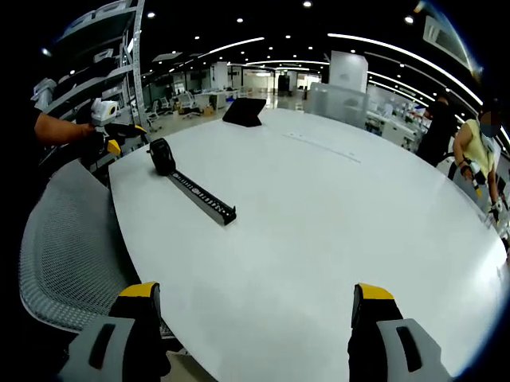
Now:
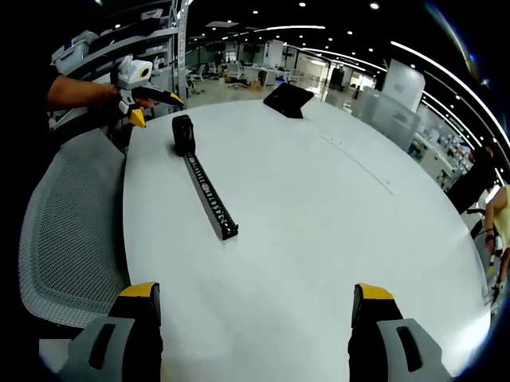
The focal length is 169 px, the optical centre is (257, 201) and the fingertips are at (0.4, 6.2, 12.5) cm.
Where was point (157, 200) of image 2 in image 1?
[152, 211]
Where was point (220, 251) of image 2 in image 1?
[222, 234]
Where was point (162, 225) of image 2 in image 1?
[162, 229]
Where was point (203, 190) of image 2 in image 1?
[194, 193]
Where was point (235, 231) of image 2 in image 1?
[233, 213]
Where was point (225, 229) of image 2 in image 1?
[225, 215]
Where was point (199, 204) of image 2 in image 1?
[193, 205]
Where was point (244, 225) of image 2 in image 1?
[239, 210]
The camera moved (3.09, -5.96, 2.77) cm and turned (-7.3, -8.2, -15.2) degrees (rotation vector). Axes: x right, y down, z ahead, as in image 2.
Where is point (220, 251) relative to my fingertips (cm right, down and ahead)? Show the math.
Same point in image 1: (222, 234)
Lens distortion: small
Corrected for the turn = (222, 234) rotated by (7.3, 8.2, 15.2) degrees = (242, 205)
Shift in y = 205 - 251 = -46 px
Pixels from centre = 205 - 201 = 4 px
Depth = (focal length * move down - pixels from centre * move ahead) / shift = (169 * (-5.96) - 4 * 2.77) / (-46) = (-1007.24 - 11.08) / (-46) = -1018.32 / (-46) = 22.1 cm
Right of the camera: about -5.1 cm
Down from the camera: about 6.8 cm
Offset = (right, down, depth) - fingertips = (-5.1, 6.8, 22.1) - (0.4, 6.2, 12.5) = (-5.5, 0.6, 9.6) cm
Between the fingers? no
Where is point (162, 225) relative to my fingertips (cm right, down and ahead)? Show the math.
Same point in image 1: (162, 229)
Lens distortion: too large to triangulate
Depth: about 23.5 cm
Right of the camera: about -15.0 cm
Down from the camera: about 3.8 cm
Offset = (right, down, depth) - fingertips = (-15.0, 3.8, 23.5) - (0.4, 6.2, 12.5) = (-15.4, -2.4, 11.0) cm
Between the fingers? no
